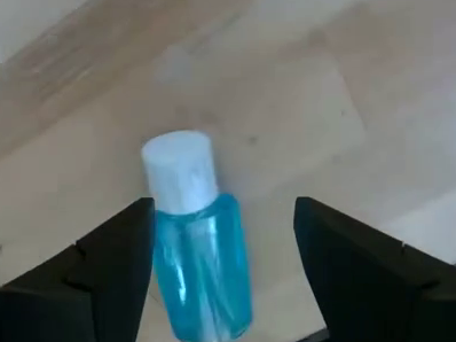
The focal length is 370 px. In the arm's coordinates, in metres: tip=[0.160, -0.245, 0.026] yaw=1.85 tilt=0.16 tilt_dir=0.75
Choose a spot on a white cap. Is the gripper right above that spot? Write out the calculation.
White cap: pixel (181, 172)
Going straight down, the gripper lands at: (210, 160)
Error right in the image ≈ -0.011 m
Error up in the image ≈ -0.002 m
Image right, in the arm's axes = (cos(yaw), sin(yaw)) = (cos(1.85), sin(1.85)) = (-0.276, 0.961)
Image up, in the arm's axes = (-sin(yaw), cos(yaw)) = (-0.961, -0.276)
Move = error right * image right + error up * image up = -0.011 * (-0.276, 0.961) + (-0.002) * (-0.961, -0.276) = (0.005, -0.010) m
New position = tip + move = (0.160, -0.245) + (0.005, -0.010) = (0.165, -0.255) m
Length of the move = sqrt(0.005^2 + (-0.010)^2) = 0.011 m
Lined up (within 0.02 m)? 0.011 < 0.02, so yes
